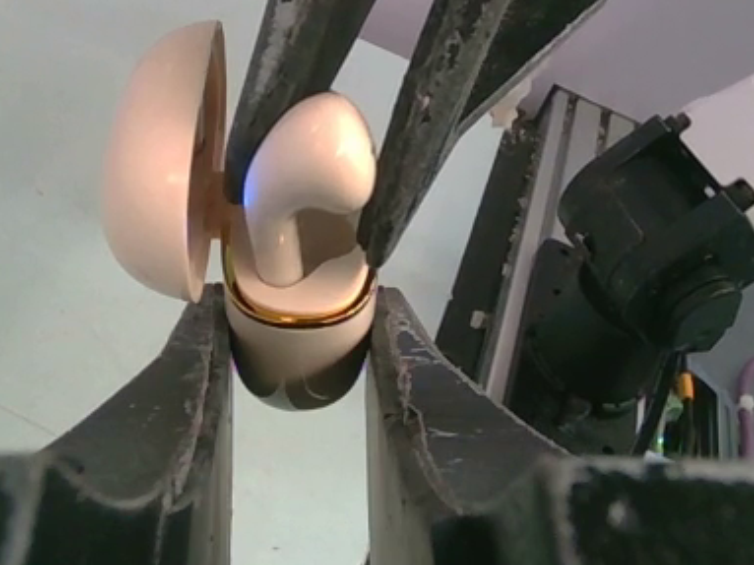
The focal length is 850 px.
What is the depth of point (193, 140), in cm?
11.0
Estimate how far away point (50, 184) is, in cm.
47.0
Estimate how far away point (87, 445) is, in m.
0.081
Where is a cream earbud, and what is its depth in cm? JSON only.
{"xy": [312, 162], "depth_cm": 10.2}
